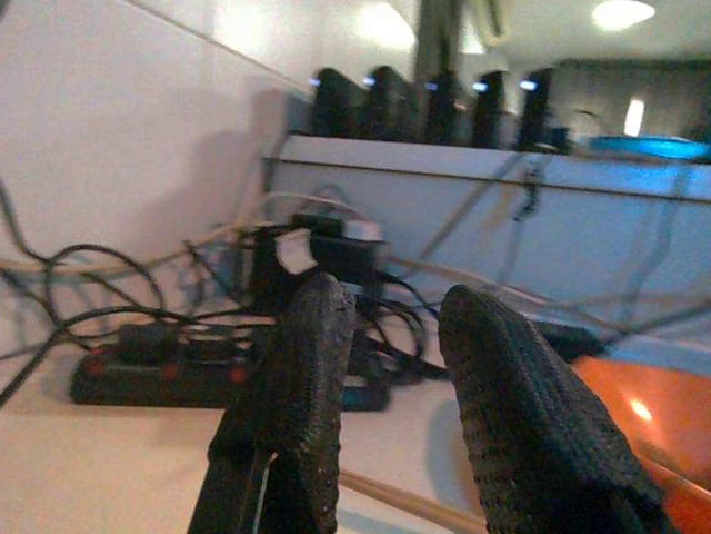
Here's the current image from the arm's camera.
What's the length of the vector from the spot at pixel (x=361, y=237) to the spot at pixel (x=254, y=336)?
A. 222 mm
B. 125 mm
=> A
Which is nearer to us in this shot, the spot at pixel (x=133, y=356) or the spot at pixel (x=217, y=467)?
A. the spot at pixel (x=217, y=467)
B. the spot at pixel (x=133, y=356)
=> A
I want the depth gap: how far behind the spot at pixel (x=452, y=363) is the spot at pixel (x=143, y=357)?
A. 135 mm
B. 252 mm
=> B
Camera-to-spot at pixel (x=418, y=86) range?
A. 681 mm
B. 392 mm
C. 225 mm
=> A
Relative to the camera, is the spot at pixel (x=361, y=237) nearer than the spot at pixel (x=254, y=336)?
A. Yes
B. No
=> B
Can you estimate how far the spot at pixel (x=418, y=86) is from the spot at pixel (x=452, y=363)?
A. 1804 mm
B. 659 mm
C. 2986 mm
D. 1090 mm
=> B
